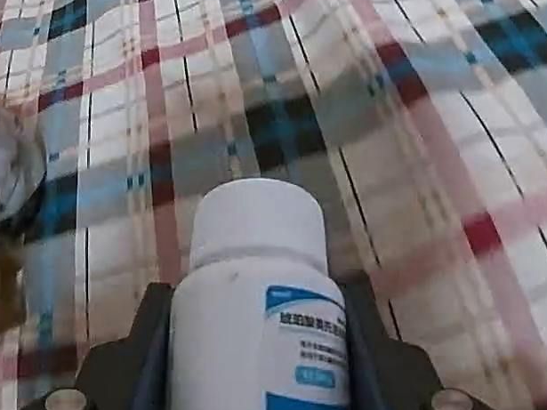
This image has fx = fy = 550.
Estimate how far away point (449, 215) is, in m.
0.127
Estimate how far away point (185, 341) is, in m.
0.095
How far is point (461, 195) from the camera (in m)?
0.128
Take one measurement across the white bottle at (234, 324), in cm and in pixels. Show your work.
True size ≈ 3.3 cm
Endpoints: (170, 327), (345, 319)
Size in the image = √((345 - 170)² + (327 - 319)²) = 175 px
